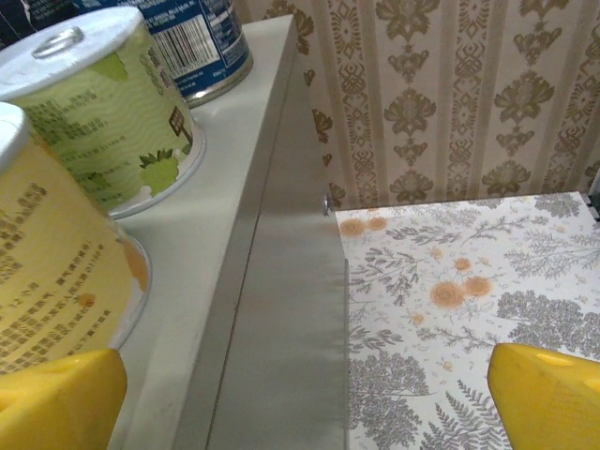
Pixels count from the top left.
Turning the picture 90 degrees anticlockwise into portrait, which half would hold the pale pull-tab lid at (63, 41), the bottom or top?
Bottom.
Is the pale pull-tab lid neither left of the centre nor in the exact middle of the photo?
No.
